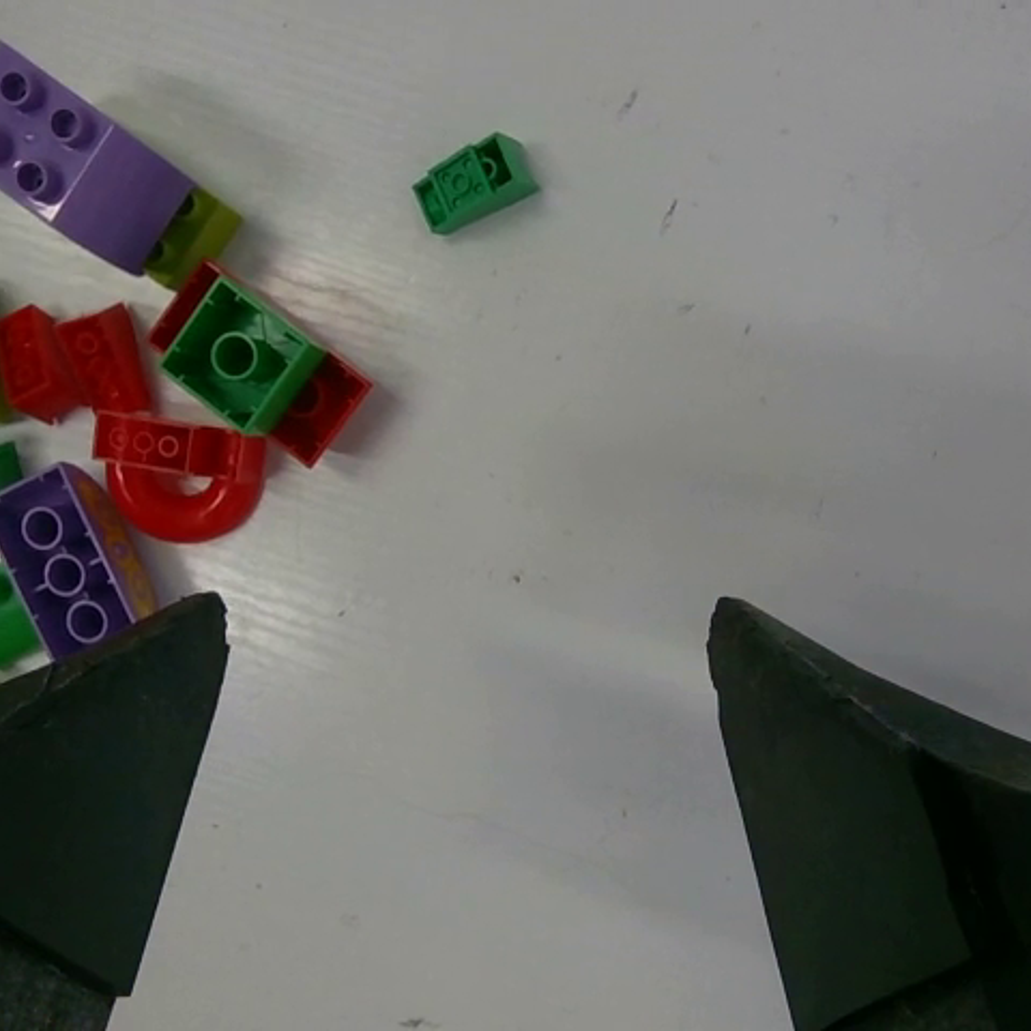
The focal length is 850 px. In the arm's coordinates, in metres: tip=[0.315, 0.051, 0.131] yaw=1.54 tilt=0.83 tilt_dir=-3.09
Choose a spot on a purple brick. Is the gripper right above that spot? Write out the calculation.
Purple brick: pixel (63, 160)
Spot straight below the gripper: (512, 550)
Gap right in the image ≈ -0.112 m
Gap up in the image ≈ 0.105 m
Image right, in the arm's axes = (cos(yaw), sin(yaw)) = (cos(1.54), sin(1.54)) = (0.031, 1.000)
Image up, in the arm's axes = (-sin(yaw), cos(yaw)) = (-1.000, 0.031)
Move = gap right * image right + gap up * image up = -0.112 * (0.031, 1.000) + 0.105 * (-1.000, 0.031) = (-0.108, -0.109) m
Target = tip + move = (0.315, 0.051) + (-0.108, -0.109) = (0.207, -0.058) m
Distance to move = sqrt((-0.108)^2 + (-0.109)^2) = 0.153 m
Lined up (within 0.02 m)? 0.153 >= 0.02, so no
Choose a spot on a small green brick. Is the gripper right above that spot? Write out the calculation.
Small green brick: pixel (484, 177)
Spot straight below the gripper: (512, 550)
Gap right in the image ≈ -0.007 m
Gap up in the image ≈ 0.111 m
Image right, in the arm's axes = (cos(yaw), sin(yaw)) = (cos(1.54), sin(1.54)) = (0.031, 1.000)
Image up, in the arm's axes = (-sin(yaw), cos(yaw)) = (-1.000, 0.031)
Move = gap right * image right + gap up * image up = -0.007 * (0.031, 1.000) + 0.111 * (-1.000, 0.031) = (-0.111, -0.004) m
Target = tip + move = (0.315, 0.051) + (-0.111, -0.004) = (0.204, 0.047) m
Distance to move = sqrt((-0.111)^2 + (-0.004)^2) = 0.111 m
Lined up (within 0.02 m)? 0.111 >= 0.02, so no
